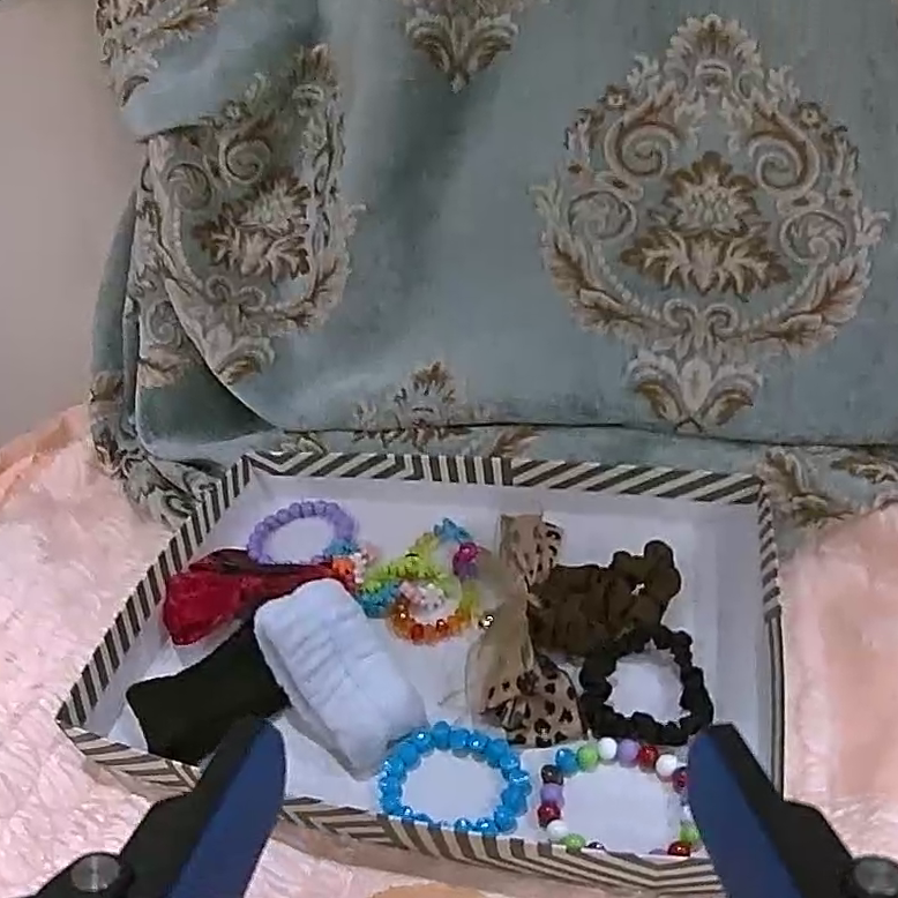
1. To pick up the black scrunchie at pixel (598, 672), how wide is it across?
0.057 m
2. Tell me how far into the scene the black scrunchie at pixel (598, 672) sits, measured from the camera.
0.319 m
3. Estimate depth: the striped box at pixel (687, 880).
0.228 m
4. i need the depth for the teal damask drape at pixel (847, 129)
0.322 m
